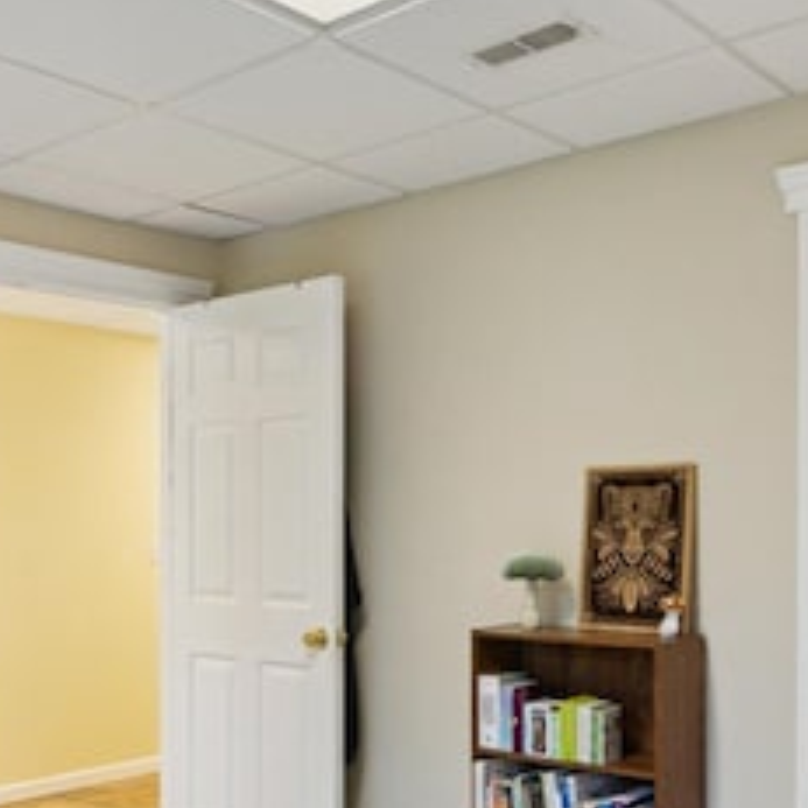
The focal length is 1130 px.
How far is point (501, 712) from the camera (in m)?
3.239
